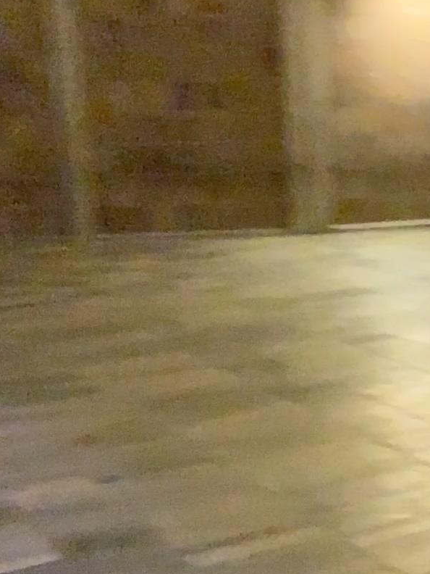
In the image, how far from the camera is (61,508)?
3.77m

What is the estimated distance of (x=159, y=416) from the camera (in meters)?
4.71

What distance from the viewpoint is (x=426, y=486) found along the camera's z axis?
146 inches

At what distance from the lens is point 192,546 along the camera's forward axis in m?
3.38
